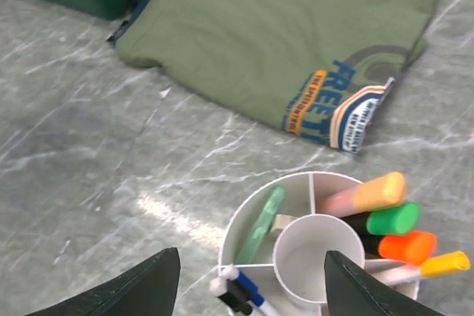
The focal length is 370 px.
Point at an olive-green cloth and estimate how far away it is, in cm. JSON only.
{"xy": [306, 62], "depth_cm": 41.6}
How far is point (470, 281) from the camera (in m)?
0.351
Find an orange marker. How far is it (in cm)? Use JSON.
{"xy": [384, 191], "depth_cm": 23.7}
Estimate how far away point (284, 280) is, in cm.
25.7
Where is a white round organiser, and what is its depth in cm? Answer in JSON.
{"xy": [308, 188], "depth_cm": 31.0}
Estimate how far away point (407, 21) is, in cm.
42.4
